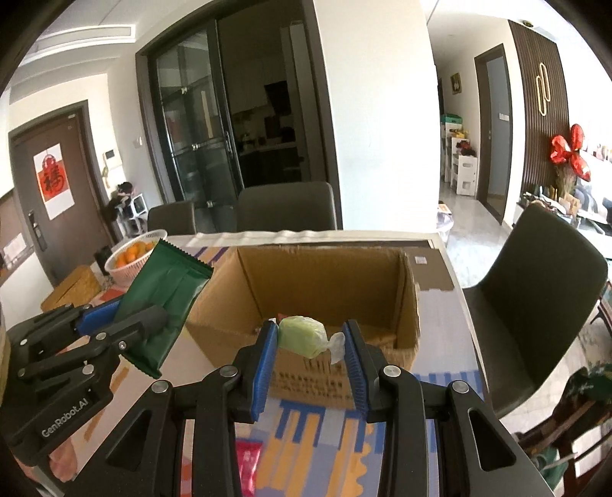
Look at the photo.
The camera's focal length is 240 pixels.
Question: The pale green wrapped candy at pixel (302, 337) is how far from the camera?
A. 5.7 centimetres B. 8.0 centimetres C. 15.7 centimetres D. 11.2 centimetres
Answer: D

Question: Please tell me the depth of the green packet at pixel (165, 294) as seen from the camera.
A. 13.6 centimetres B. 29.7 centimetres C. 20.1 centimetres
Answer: A

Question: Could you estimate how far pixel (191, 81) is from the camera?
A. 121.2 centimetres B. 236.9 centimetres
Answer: A

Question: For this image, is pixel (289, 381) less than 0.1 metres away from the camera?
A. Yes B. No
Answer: B

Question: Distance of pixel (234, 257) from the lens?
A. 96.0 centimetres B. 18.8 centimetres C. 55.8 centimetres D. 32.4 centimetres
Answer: D

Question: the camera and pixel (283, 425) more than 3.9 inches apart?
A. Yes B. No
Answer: A

